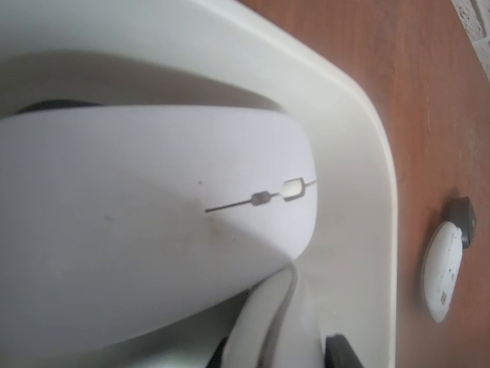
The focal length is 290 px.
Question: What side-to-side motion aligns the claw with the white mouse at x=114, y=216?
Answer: 4.0 cm left

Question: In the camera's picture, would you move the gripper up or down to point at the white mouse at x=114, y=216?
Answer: up

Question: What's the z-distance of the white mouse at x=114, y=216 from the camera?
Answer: approximately 6.9 cm

